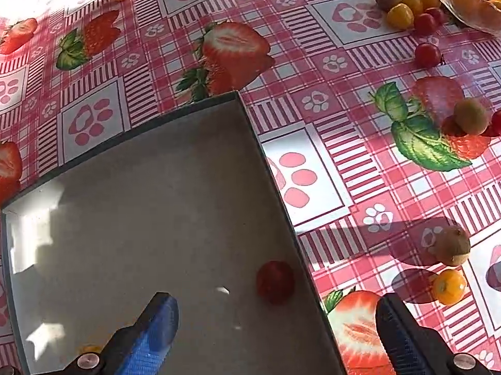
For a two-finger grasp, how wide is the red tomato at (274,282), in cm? 2.2
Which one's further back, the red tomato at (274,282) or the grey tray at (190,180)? grey tray
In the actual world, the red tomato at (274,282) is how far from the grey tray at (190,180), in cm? 9.2
